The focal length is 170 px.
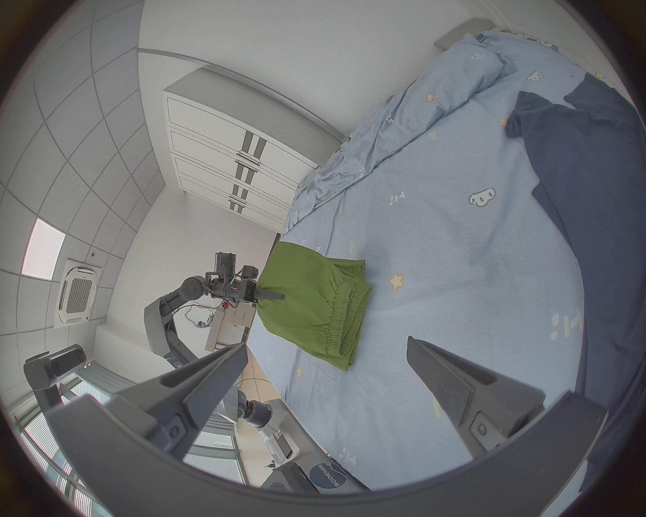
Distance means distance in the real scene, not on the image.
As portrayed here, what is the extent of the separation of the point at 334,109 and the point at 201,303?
3.75 m

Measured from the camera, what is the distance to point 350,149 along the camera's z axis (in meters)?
0.76

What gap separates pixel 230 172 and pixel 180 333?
3070mm

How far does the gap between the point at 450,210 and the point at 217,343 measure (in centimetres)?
394.2

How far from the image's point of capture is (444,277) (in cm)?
26.4

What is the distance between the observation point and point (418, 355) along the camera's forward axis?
0.247 ft

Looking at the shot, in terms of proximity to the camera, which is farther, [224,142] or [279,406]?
[224,142]

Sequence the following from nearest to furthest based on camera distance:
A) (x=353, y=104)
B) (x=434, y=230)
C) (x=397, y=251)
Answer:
(x=434, y=230) → (x=397, y=251) → (x=353, y=104)

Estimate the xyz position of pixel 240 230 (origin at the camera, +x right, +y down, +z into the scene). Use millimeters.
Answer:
(-1724, -618, 3457)

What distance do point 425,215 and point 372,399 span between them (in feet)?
1.30

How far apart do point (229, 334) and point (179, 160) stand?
3.11m

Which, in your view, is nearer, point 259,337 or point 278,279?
point 278,279

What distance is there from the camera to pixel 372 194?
55.8 cm

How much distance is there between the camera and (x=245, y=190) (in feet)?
6.17

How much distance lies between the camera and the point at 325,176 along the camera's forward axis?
2.897 feet

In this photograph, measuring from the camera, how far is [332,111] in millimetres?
1302

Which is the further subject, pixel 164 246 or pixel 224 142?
pixel 164 246

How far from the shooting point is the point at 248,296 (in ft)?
1.31

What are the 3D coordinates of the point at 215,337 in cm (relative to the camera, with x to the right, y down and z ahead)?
(-202.6, 148.2, 284.7)

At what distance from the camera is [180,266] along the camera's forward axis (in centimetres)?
284.2

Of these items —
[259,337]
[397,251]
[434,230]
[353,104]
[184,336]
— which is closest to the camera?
[434,230]

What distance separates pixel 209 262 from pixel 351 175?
3.39 m

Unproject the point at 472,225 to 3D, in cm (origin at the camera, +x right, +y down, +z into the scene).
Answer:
(26.5, -6.0, 24.5)
